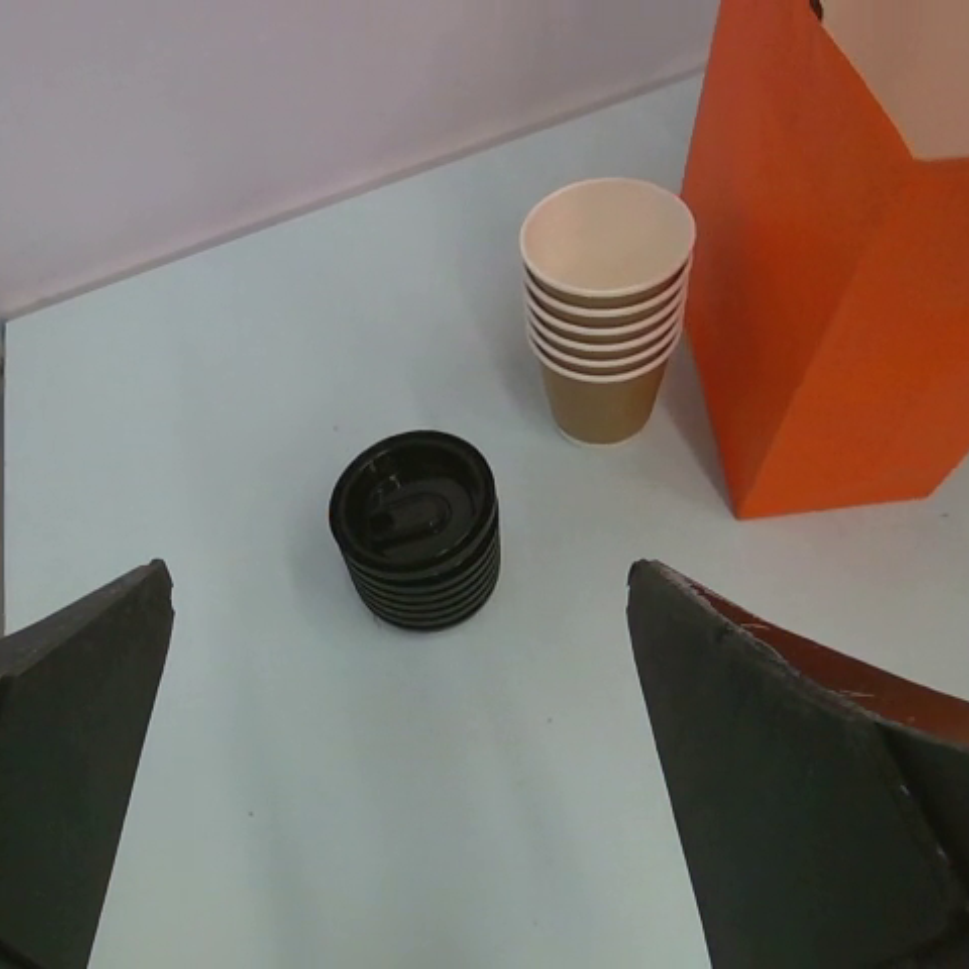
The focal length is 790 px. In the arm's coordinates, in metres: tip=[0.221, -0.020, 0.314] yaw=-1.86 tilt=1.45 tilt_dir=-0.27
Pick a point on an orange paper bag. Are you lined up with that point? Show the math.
Orange paper bag: pixel (867, 170)
Going straight down, the gripper lands at: (520, 840)
Gap right in the image ~ 0.157 m
Gap up in the image ~ 0.178 m
Image right, in the arm's axes = (cos(yaw), sin(yaw)) = (cos(-1.86), sin(-1.86)) = (-0.285, -0.958)
Image up, in the arm's axes = (-sin(yaw), cos(yaw)) = (0.958, -0.285)
Move = gap right * image right + gap up * image up = 0.157 * (-0.285, -0.958) + 0.178 * (0.958, -0.285) = (0.126, -0.201) m
Goal = tip + move = (0.221, -0.020) + (0.126, -0.201) = (0.347, -0.221) m
Distance to move = sqrt(0.126**2 + (-0.201)**2) = 0.237 m
Lined up (within 0.02 m)? 0.237 >= 0.02, so no
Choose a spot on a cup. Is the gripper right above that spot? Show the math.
Cup: pixel (606, 243)
Going straight down, the gripper lands at: (520, 840)
Gap right in the image ~ 0.082 m
Gap up in the image ~ 0.285 m
Image right, in the arm's axes = (cos(yaw), sin(yaw)) = (cos(-1.86), sin(-1.86)) = (-0.285, -0.958)
Image up, in the arm's axes = (-sin(yaw), cos(yaw)) = (0.958, -0.285)
Move = gap right * image right + gap up * image up = 0.082 * (-0.285, -0.958) + 0.285 * (0.958, -0.285) = (0.250, -0.160) m
Goal = tip + move = (0.221, -0.020) + (0.250, -0.160) = (0.471, -0.180) m
Distance to move = sqrt(0.250**2 + (-0.160)**2) = 0.297 m
Lined up (within 0.02 m)? 0.297 >= 0.02, so no
